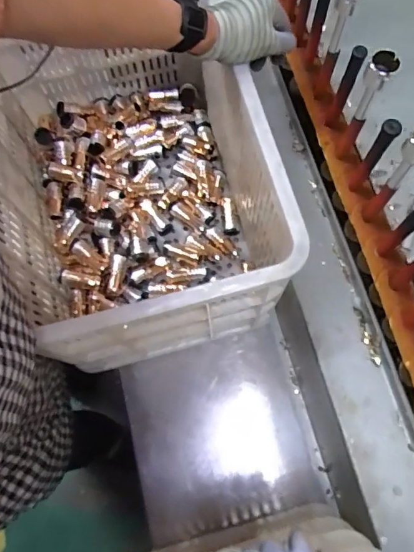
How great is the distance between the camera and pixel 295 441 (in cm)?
71.7

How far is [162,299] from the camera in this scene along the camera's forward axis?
0.47 metres

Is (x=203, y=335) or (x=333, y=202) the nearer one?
(x=333, y=202)

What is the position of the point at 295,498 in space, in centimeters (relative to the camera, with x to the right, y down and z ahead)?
(13.8, 34.9, 69.3)

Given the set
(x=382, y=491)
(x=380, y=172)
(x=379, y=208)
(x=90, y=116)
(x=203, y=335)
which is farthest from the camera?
(x=90, y=116)

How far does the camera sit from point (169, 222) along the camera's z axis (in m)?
0.78

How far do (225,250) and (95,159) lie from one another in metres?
0.29

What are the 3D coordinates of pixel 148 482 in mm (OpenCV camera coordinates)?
(-95, 340, 731)

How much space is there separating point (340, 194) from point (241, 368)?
1.092ft

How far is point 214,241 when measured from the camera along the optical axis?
2.538ft

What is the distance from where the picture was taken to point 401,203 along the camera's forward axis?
2.056 feet

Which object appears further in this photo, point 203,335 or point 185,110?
point 185,110

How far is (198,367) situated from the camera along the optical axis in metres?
0.77

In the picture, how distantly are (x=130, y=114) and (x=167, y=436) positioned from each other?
0.58m

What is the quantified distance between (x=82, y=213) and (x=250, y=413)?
0.57m

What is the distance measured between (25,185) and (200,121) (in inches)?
13.52

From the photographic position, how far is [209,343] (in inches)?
30.19

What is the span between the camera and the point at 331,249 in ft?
2.01

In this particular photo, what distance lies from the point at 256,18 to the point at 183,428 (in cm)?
61.3

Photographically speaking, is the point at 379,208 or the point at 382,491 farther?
the point at 379,208

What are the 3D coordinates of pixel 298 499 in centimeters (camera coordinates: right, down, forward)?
(14.4, 35.1, 69.0)

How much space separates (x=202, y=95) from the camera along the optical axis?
34.96 inches

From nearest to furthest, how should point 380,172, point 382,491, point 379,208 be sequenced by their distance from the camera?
point 382,491 < point 379,208 < point 380,172
